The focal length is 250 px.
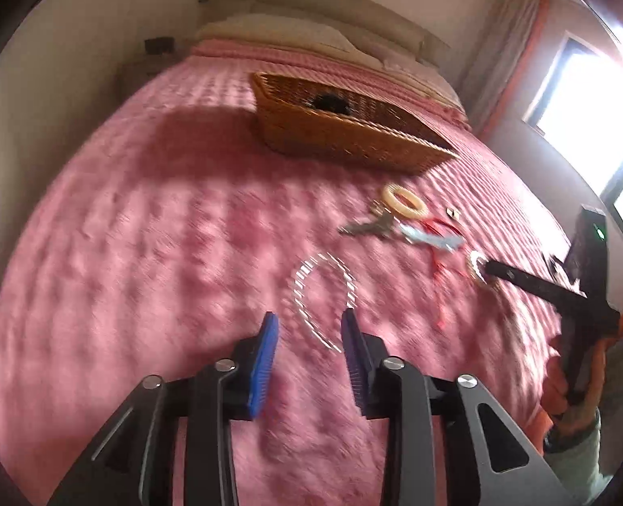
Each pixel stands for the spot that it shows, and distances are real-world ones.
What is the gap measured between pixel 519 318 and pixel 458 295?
117mm

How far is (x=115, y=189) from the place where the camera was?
15.6 centimetres

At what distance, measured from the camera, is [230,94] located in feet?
1.160

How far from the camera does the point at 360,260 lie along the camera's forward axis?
185mm

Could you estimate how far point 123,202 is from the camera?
0.150m

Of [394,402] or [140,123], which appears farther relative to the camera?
[140,123]

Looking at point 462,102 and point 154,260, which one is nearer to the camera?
point 154,260

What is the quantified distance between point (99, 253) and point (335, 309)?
6.39 inches

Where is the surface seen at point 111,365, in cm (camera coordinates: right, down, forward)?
(-10.3, 5.7, 8.6)

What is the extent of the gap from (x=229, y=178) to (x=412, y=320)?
7.37 inches

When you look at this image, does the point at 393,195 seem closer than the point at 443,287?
No

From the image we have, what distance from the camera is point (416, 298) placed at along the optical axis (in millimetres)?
177

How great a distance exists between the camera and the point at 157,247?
0.453 feet

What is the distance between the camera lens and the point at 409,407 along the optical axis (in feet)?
0.180

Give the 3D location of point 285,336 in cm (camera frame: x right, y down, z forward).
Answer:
(-1.5, 4.6, 13.1)

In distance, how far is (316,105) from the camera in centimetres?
28.4

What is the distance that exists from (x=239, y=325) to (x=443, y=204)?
0.982ft
